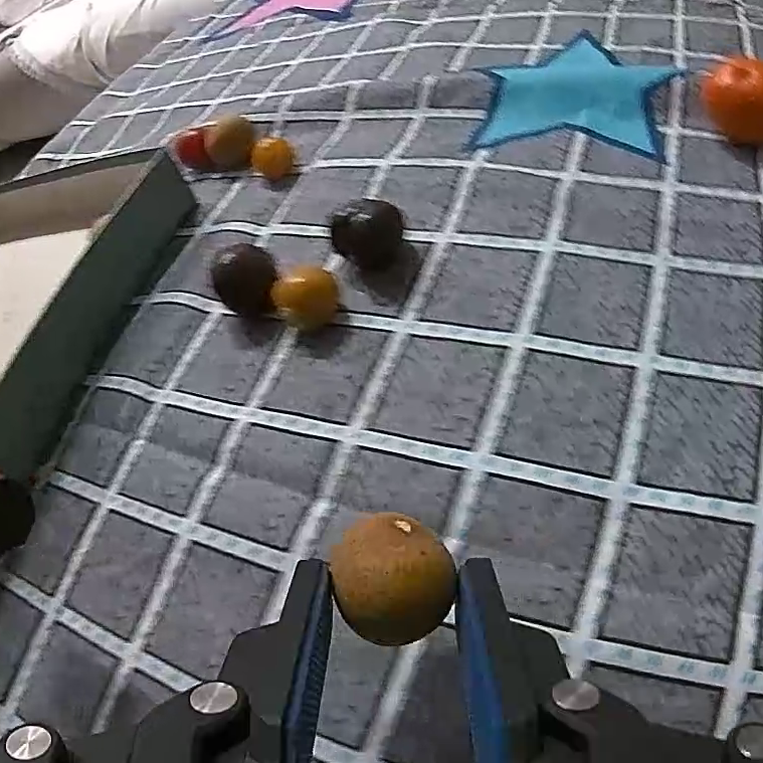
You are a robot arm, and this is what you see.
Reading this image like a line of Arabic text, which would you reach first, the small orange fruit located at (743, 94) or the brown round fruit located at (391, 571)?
the small orange fruit
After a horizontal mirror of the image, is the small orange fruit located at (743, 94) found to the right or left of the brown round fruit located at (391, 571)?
left
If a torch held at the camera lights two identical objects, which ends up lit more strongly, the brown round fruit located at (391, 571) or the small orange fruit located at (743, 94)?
the brown round fruit
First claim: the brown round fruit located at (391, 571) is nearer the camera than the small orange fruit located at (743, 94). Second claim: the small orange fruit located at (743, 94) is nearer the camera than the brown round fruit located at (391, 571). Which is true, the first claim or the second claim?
the first claim
